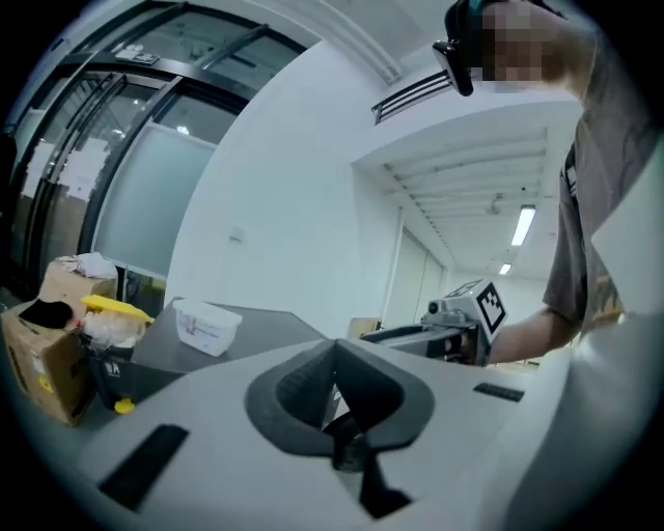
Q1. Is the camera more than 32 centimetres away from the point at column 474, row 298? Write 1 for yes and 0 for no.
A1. 0

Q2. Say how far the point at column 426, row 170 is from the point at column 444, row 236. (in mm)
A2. The distance is about 2105 millimetres.

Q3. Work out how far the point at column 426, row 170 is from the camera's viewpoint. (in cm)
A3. It's about 157.9 centimetres away.

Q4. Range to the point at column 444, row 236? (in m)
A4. The camera is 3.074 metres from the point at column 444, row 236.

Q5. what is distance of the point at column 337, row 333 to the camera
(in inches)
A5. Depth: 63.6 inches.

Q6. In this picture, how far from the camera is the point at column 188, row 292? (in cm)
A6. 80.5 centimetres.

